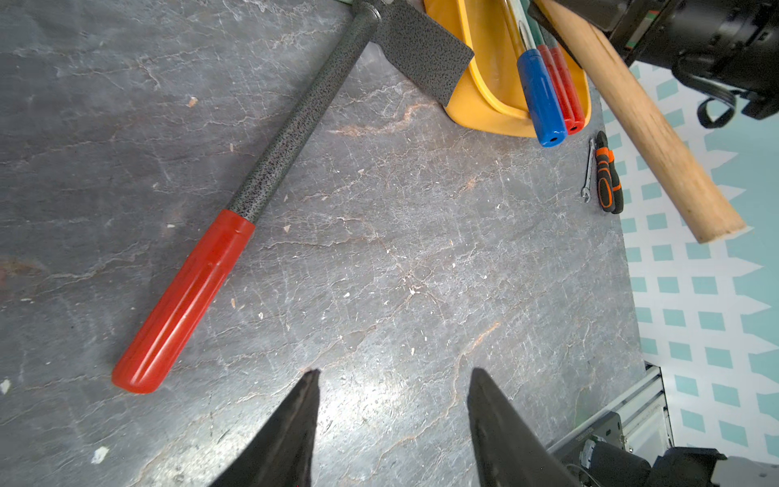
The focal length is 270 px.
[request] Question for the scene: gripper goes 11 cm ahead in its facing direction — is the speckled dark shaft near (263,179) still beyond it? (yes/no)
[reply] yes
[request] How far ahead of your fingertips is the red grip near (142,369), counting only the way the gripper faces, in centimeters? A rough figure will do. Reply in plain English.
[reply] Counting only the direction the gripper points, the red grip near (142,369) is ahead of the jaw tips by 5 cm.
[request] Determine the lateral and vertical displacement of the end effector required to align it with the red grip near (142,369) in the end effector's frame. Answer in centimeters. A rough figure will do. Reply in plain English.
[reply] Aligning the claw with the red grip near (142,369) in the gripper's own frame takes 14 cm to the left and 5 cm down.
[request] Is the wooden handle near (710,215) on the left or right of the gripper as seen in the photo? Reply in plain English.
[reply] To bring the tool in line with the wooden handle near (710,215), nudge it right.
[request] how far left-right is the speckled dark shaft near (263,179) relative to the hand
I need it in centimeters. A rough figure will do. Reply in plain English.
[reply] For the fingers to line up with the speckled dark shaft near (263,179), the hand should shift 10 cm to the left.
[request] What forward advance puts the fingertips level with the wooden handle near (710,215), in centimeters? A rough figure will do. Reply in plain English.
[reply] The forward offset of the wooden handle near (710,215) from the gripper's fingertips along the approach axis is 11 cm.
